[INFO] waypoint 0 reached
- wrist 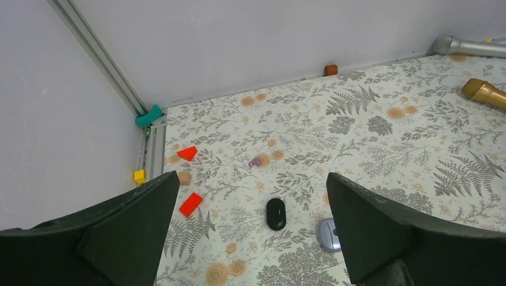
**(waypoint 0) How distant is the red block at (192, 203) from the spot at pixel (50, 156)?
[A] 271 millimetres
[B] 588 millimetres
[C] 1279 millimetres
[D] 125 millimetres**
[A] 271 millimetres

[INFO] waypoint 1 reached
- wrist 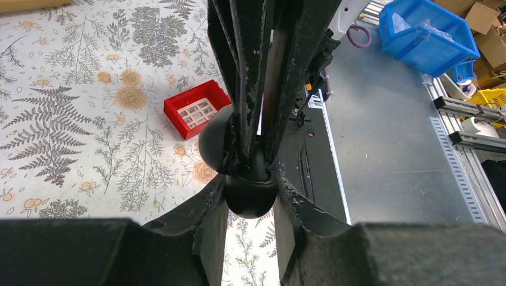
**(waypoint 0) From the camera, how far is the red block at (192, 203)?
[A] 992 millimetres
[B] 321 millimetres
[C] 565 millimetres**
[C] 565 millimetres

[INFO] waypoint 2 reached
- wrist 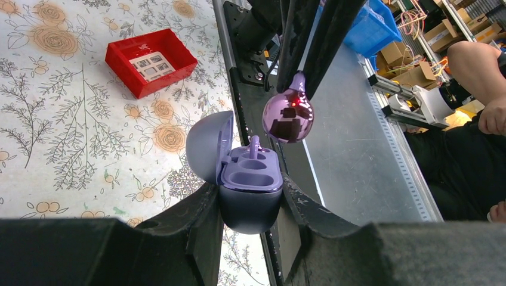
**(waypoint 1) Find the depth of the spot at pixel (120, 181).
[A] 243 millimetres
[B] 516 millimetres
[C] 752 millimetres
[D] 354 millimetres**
[D] 354 millimetres

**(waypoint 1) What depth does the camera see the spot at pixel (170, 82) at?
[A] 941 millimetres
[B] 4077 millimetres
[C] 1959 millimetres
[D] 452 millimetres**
[D] 452 millimetres

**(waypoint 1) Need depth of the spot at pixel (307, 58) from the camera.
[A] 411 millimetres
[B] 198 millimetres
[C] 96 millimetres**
[C] 96 millimetres

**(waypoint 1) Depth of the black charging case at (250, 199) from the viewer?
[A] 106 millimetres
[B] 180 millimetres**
[A] 106 millimetres

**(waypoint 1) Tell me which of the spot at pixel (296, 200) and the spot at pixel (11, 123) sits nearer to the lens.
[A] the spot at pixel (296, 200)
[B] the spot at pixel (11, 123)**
[A] the spot at pixel (296, 200)

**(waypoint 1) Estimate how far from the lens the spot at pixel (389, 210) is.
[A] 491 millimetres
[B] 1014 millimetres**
[A] 491 millimetres

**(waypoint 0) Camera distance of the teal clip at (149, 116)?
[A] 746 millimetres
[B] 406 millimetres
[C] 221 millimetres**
[A] 746 millimetres

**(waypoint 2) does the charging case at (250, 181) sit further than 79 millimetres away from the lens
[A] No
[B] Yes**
[B] Yes

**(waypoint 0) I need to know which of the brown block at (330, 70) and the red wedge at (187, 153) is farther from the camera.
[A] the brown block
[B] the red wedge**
[A] the brown block

